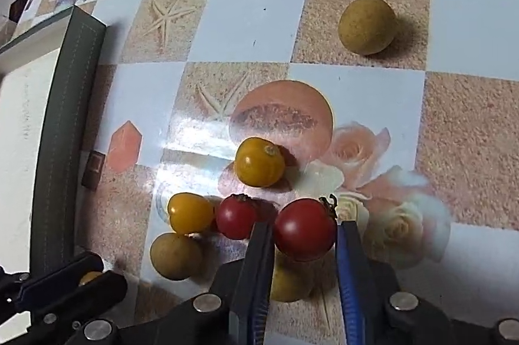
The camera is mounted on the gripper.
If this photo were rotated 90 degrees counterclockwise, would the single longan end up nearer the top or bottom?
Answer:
top
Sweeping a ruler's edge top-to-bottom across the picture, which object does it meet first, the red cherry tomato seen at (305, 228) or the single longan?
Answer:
the single longan
